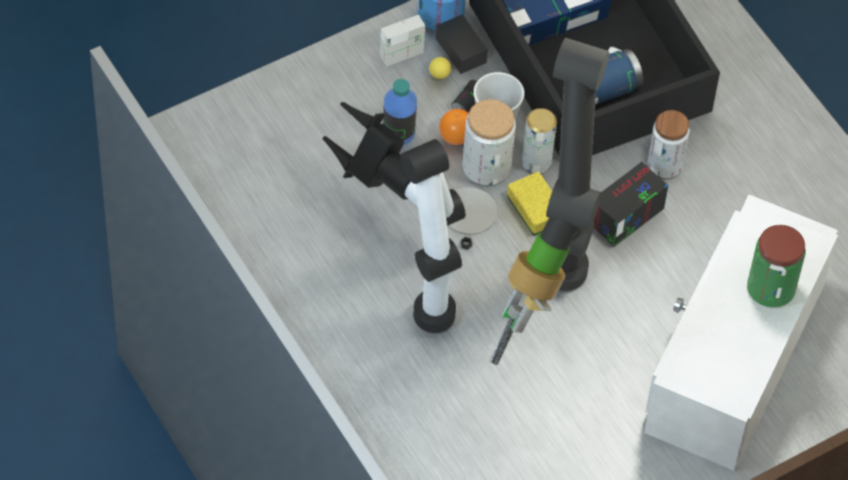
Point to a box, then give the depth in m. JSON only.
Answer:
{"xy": [402, 40], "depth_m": 5.379}

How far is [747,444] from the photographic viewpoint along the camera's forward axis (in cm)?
499.5

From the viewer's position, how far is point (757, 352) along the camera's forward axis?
4.921m

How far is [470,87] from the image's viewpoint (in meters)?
5.363

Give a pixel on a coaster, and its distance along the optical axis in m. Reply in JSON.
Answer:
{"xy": [475, 211], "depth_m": 5.249}

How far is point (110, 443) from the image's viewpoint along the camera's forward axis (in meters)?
5.826

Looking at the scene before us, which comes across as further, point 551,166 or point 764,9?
point 764,9

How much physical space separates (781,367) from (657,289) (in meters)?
0.278

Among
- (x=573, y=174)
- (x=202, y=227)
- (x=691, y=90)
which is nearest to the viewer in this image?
(x=573, y=174)

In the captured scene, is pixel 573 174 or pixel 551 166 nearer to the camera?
pixel 573 174

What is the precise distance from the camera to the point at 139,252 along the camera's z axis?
541.3cm

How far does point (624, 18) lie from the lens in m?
5.501

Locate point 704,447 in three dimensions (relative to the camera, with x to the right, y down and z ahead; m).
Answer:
(0.469, 0.347, 4.967)

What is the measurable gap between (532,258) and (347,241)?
636mm

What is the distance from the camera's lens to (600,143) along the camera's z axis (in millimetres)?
5309

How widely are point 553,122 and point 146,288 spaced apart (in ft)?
2.770

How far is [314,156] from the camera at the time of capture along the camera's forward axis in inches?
208.91

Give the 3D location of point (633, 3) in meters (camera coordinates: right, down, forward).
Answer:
(0.389, -0.439, 5.521)

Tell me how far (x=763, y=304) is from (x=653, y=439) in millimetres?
295
